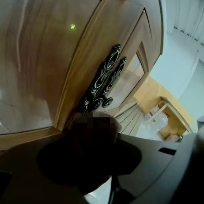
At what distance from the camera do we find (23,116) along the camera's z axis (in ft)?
0.160

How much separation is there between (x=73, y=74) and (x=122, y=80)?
12.9 centimetres

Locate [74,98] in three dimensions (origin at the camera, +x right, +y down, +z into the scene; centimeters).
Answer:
(-3.5, -0.4, 8.4)

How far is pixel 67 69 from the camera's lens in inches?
2.11

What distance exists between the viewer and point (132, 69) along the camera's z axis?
0.511ft

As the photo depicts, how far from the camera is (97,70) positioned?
0.075m

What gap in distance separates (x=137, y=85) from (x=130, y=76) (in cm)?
11.7

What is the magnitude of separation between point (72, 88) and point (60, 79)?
0.018 meters

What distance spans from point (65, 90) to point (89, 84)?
29mm

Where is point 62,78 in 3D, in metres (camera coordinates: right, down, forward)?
(-0.036, -0.022, 0.056)

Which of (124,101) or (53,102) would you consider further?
(124,101)

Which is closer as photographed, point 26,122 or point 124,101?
point 26,122

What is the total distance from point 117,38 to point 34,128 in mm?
163

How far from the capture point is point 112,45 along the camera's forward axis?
63 millimetres

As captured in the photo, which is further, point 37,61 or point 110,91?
point 110,91

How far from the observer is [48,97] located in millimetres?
59

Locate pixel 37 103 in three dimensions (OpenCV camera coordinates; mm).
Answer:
(-66, 3, 54)

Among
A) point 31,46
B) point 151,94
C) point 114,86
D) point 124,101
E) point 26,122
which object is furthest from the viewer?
point 151,94

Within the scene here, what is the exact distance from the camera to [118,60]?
0.287 ft

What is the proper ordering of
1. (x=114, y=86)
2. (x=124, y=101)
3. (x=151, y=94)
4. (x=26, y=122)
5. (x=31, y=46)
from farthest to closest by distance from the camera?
(x=151, y=94)
(x=124, y=101)
(x=114, y=86)
(x=26, y=122)
(x=31, y=46)

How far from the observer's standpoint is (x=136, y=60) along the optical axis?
13.8cm

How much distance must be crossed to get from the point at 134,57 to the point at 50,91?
15.3 cm

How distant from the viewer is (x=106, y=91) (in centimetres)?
12.3
